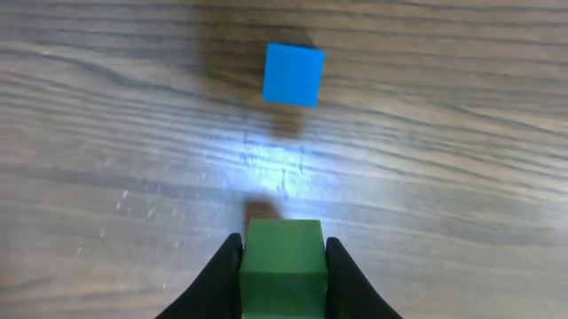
- Judging by the image, how wide do you think the small blue cube at (293, 74) is?
- 2.7 cm
- For this image, determine the depth of the small green cube at (282, 248).
- 8.8 cm
- Estimate depth: the small blue cube at (293, 74).
- 13.7 cm
